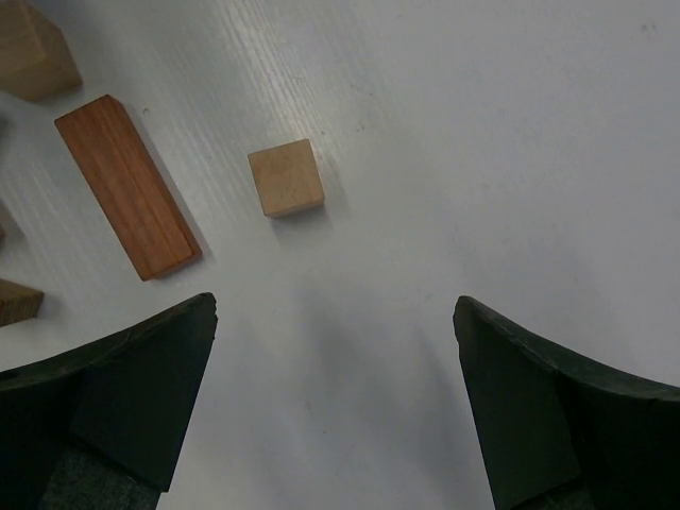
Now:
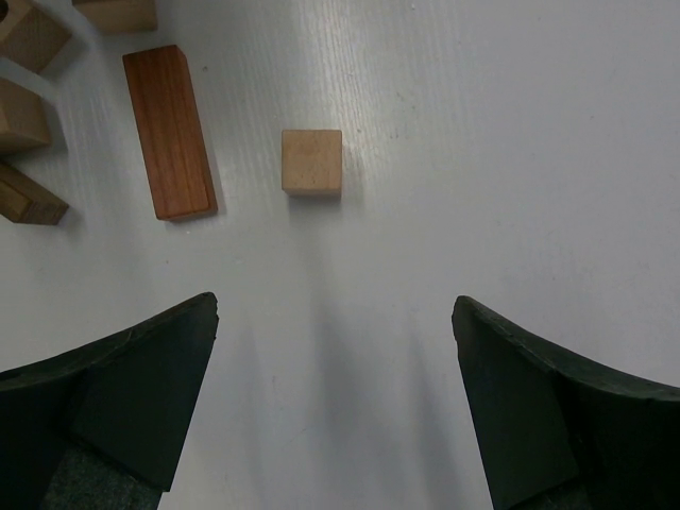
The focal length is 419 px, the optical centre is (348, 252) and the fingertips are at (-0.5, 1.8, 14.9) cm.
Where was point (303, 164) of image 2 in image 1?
[279, 184]
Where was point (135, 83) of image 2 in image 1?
[76, 145]
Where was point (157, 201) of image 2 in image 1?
[137, 262]
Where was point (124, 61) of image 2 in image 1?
[58, 125]
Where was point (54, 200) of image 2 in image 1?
[26, 292]
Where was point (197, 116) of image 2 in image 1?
[152, 162]
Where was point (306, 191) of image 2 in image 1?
[290, 210]
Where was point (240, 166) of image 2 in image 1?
[212, 202]
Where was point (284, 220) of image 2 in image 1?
[274, 245]
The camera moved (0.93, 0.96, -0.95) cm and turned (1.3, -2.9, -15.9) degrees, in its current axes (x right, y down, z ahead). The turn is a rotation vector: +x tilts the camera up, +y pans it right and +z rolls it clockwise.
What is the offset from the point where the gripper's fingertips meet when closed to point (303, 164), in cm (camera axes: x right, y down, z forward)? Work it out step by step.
Match in image 1: (279, 184)
Lens distortion: small
With the camera's turn undone = (279, 184) rotated by (-1.3, 2.9, 15.9) degrees = (320, 181)
Shift in x = 320 − 303 = 17 px
Pixels from centre = 320 − 348 = -28 px
Depth = (focal length × move right − pixels from centre × move ahead) ÷ shift = (419 × 0.93 − (-28) × (-0.95)) ÷ 17 = (389.67 − 26.6) ÷ 17 = 363.07 ÷ 17 = 21.4 cm
Right of the camera = (x − centre x) × depth ÷ focal length = (303 − 348) × 21.4 ÷ 419 = -2.3 cm
Down from the camera = (y − centre y) × depth ÷ focal length = (164 − 252) × 21.4 ÷ 419 = -4.5 cm
Offset = (right, down, depth) − fingertips = (-2.3, -4.5, 21.4) − (-0.5, 1.8, 14.9) = (-1.8, -6.3, 6.5) cm
If I closed now, would that point be between the fingertips? no
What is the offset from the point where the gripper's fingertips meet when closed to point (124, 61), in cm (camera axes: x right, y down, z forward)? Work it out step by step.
Match in image 1: (58, 125)
Lens distortion: small
With the camera's turn undone = (58, 125) rotated by (-1.3, 2.9, 15.9) degrees = (133, 70)
Shift in x = 133 − 124 = 9 px, too small to triangulate
Depth by eye ≈ 21.8 cm
Right of the camera ≈ -11.8 cm
Down from the camera ≈ -10.1 cm
Offset = (right, down, depth) − fingertips = (-11.8, -10.1, 21.8) − (-0.5, 1.8, 14.9) = (-11.3, -11.9, 6.9) cm
If I closed now, would that point be between the fingertips? no
